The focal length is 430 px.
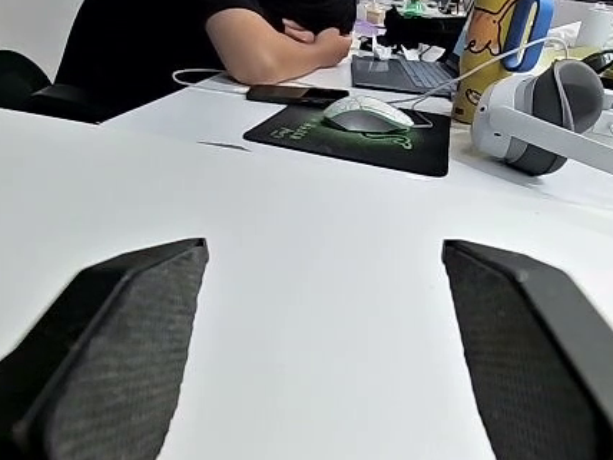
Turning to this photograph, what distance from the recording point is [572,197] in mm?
445

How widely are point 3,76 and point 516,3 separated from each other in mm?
1080

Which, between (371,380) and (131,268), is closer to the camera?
(131,268)

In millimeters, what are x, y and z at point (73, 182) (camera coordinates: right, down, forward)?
(-187, -38, 355)

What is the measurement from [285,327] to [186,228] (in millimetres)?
120

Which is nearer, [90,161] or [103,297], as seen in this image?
[103,297]

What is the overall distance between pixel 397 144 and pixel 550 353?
50.4 cm

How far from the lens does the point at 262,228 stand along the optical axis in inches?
12.83

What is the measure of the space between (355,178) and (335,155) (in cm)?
6.6

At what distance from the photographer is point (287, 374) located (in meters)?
0.210

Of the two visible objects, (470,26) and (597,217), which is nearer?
(597,217)

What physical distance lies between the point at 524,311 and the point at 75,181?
0.371m

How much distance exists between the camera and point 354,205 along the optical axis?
0.377m

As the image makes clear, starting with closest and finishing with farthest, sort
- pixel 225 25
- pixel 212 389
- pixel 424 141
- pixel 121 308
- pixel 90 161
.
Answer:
pixel 121 308 < pixel 212 389 < pixel 90 161 < pixel 424 141 < pixel 225 25

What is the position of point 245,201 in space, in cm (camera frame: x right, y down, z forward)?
(-5.0, -2.4, 36.0)

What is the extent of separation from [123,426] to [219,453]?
123 mm

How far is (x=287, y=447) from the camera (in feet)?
0.586

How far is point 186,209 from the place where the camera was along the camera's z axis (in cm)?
33.8

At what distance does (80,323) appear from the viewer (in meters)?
0.062

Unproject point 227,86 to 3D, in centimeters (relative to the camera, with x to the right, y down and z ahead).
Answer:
(-13.1, -23.6, 71.4)

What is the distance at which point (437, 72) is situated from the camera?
972mm

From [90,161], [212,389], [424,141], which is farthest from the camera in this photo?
[424,141]

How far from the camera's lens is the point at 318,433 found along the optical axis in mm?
186
